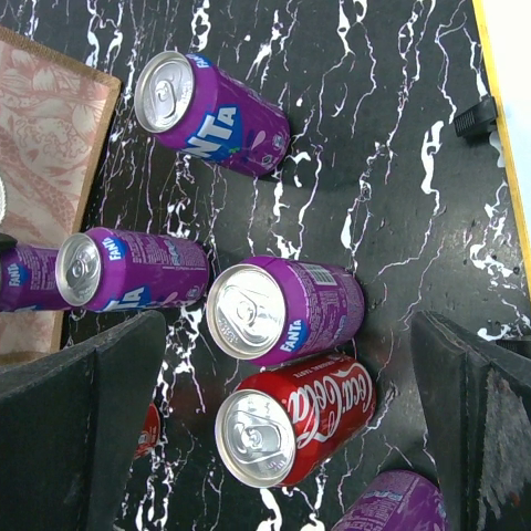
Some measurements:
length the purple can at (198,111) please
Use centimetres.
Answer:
Approx. 12.0 centimeters.
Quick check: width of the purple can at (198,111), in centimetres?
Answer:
Approx. 5.8 centimeters.
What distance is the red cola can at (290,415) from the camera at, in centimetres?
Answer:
Approx. 23.4 centimeters.
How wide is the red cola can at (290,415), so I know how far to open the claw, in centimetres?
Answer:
Approx. 6.3 centimeters.
